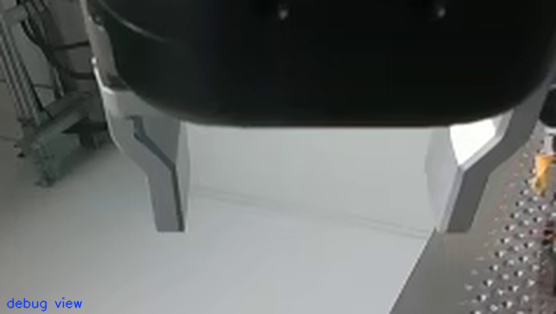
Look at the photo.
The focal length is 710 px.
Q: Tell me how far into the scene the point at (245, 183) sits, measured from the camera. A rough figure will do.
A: 6 feet.
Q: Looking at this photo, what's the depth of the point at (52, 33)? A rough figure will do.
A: 7 feet.
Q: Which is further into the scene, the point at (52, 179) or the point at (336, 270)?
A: The point at (52, 179).
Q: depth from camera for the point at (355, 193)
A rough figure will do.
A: 6 feet.
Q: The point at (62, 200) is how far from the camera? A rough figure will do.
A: 7 feet.
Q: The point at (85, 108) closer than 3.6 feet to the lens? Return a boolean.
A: False
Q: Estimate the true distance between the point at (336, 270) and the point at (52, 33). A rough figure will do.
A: 4 feet.
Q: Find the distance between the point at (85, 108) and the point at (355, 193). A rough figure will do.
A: 3 feet.
